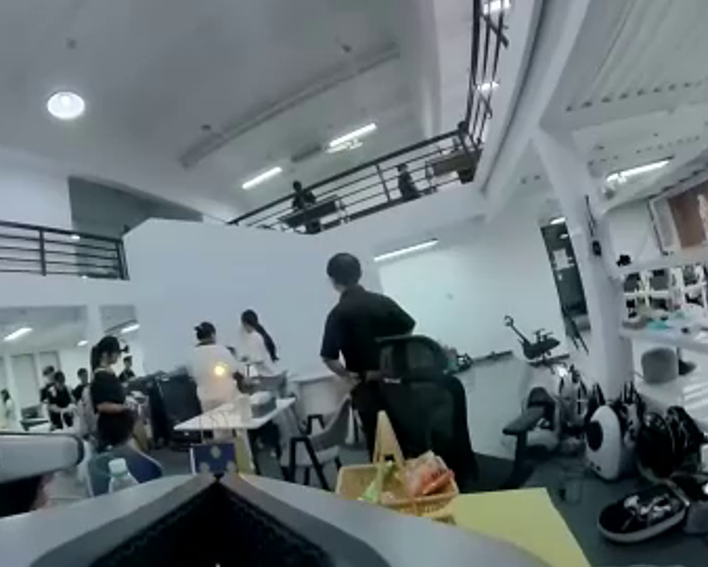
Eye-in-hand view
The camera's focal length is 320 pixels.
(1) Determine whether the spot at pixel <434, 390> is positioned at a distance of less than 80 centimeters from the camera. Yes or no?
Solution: No.
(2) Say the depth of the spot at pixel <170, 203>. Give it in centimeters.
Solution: Its depth is about 638.7 centimeters.
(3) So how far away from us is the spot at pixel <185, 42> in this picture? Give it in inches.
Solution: Depth: 147.3 inches.
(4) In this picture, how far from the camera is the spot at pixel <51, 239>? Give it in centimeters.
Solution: Somewhere near 332.0 centimeters.
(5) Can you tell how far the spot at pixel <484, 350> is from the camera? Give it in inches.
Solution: Maybe 225.3 inches.
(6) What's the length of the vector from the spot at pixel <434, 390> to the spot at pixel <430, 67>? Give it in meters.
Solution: About 5.921 meters.
